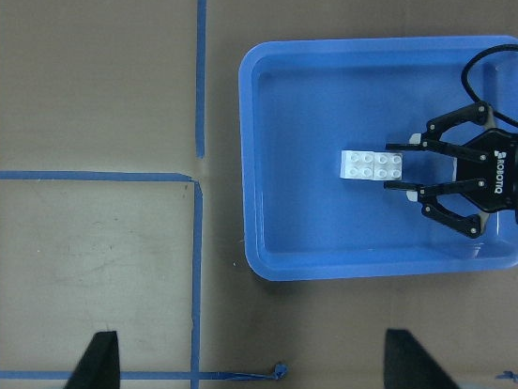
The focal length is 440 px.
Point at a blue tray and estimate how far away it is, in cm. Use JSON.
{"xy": [318, 99], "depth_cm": 51.0}
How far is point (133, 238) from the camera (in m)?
0.516
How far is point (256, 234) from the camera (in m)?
0.488
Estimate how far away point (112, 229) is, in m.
0.514
